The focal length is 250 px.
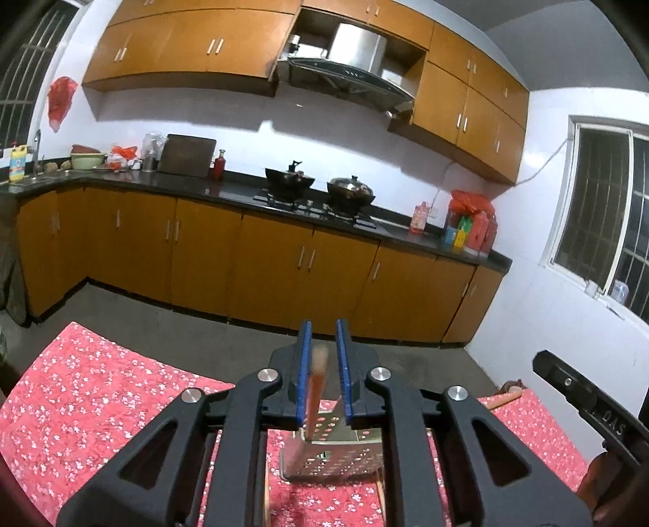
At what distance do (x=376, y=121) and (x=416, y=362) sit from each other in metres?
1.801

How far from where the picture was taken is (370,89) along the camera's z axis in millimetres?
1259

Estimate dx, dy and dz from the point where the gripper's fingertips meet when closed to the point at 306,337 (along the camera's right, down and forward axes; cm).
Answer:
(-0.7, -0.3, -2.5)

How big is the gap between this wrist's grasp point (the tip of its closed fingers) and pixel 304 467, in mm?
226

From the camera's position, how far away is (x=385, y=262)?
1440 millimetres

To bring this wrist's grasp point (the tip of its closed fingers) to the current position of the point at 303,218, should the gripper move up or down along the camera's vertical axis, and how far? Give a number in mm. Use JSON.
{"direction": "up", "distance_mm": 267}

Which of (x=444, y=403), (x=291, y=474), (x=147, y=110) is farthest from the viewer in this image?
(x=147, y=110)

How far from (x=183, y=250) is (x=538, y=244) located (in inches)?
93.93

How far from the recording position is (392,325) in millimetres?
1631

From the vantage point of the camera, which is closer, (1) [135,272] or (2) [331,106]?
(1) [135,272]

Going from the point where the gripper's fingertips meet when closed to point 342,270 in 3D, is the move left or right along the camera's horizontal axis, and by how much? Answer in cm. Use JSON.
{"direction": "right", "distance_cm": 10.4}

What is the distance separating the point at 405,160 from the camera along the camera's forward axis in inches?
70.85

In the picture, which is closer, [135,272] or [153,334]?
[153,334]

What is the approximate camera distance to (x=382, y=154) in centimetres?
176.1

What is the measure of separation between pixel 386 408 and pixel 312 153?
183.6cm

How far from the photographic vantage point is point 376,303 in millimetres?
1542

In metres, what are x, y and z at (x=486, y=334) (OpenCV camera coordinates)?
(1.357, 0.595, 1.709)

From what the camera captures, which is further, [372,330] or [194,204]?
[372,330]

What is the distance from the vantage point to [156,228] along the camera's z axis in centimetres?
116.5

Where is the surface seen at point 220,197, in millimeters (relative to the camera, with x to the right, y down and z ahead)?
(-535, -340, 1187)

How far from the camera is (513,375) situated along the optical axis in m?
1.321

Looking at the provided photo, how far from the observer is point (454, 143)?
1.428 m

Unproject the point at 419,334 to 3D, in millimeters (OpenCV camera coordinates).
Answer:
(706, 524, 1709)

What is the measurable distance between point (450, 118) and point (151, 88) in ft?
7.505

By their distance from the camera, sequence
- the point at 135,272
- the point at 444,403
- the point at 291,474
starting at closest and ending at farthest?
the point at 444,403 → the point at 291,474 → the point at 135,272

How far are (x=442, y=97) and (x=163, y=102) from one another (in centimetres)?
207.2

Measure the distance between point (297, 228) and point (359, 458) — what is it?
1.162 metres
